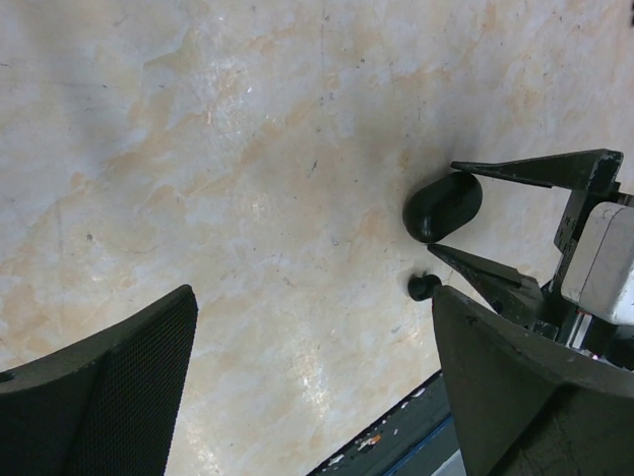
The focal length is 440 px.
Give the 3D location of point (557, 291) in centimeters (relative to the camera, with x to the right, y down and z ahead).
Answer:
(13.3, 3.0, 24.2)

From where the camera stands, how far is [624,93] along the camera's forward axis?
1.431ft

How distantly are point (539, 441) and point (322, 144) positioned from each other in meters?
0.198

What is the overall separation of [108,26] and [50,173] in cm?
6.4

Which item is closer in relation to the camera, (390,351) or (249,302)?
(249,302)

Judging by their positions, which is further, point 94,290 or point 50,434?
point 94,290

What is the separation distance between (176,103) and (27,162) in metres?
0.065

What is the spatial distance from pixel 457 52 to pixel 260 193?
165 mm

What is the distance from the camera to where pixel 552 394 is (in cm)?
7.3

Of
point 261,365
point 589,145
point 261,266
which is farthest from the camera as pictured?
point 589,145

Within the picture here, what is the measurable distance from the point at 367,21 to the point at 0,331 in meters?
0.235

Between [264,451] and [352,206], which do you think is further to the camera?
[264,451]

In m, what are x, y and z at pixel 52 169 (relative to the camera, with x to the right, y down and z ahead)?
(-0.109, -0.028, 0.178)

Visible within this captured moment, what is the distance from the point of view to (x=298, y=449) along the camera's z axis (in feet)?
1.054

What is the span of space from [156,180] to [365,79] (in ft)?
0.428

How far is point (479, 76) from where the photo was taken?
1.009 ft

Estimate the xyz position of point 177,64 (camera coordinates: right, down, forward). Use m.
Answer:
(-0.062, -0.077, 0.193)

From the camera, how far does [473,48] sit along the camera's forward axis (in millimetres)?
296

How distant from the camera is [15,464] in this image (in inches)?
2.37

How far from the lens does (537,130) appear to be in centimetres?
36.9

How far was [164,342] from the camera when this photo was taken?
0.116 metres

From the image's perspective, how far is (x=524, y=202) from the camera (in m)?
0.393

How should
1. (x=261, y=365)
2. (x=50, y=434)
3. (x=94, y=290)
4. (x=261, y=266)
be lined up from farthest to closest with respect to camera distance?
1. (x=261, y=365)
2. (x=261, y=266)
3. (x=94, y=290)
4. (x=50, y=434)
